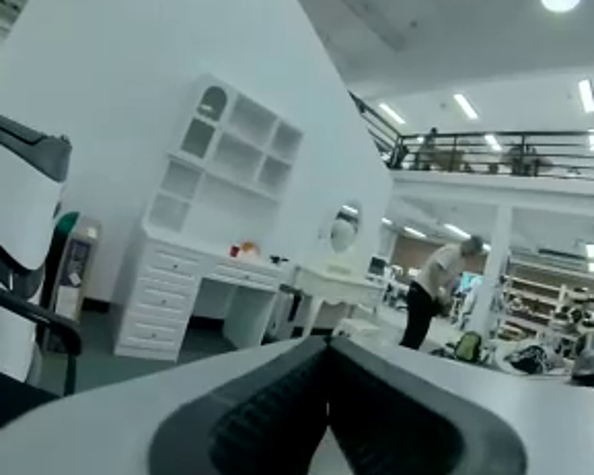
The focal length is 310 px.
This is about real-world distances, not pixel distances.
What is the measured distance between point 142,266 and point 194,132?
0.954 metres

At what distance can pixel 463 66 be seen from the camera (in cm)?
501.4

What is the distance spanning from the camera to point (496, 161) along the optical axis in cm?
495.0

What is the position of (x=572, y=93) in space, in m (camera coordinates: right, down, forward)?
(5.551, -2.717, 4.419)

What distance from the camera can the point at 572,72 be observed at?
3733 mm

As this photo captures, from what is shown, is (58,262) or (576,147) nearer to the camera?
(58,262)

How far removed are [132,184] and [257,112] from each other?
3.501 feet

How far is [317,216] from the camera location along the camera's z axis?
3.054 meters

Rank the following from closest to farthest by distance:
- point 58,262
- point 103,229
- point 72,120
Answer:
point 58,262 → point 72,120 → point 103,229

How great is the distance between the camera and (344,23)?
5710 mm

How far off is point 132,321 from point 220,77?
1.812 metres

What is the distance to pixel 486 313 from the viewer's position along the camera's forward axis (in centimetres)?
401.7

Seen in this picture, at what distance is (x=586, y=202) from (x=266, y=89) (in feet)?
13.987

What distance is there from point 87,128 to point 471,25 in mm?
6508

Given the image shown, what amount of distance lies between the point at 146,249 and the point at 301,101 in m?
1.849

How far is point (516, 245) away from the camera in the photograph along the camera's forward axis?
536.7 cm

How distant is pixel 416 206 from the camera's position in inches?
232.77

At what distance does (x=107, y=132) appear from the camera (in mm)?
1820

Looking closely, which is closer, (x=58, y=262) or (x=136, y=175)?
(x=58, y=262)

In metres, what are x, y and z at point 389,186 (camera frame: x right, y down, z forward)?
(1.150, -0.626, 3.697)

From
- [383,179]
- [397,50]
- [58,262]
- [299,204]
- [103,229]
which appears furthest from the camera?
[397,50]

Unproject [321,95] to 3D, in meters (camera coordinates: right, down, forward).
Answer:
(0.227, -1.363, 2.764)
